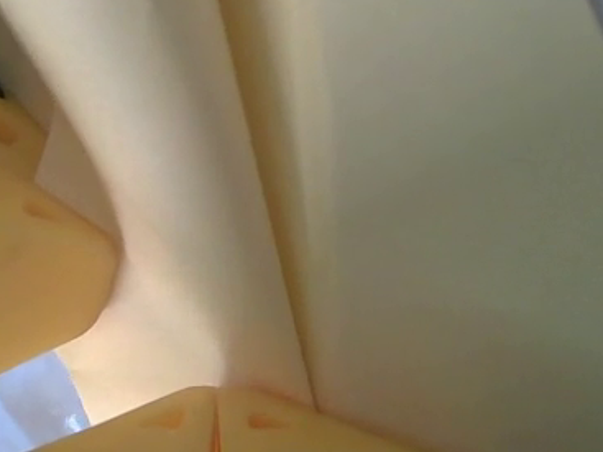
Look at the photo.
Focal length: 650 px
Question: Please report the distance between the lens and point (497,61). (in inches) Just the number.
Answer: 2.4

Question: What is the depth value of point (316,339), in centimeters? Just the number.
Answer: 8.6

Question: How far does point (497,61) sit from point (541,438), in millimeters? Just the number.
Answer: 40

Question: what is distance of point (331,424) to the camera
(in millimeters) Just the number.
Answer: 79

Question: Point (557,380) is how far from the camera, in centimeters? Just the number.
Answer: 7.0

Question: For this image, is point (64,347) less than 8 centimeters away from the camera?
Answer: no

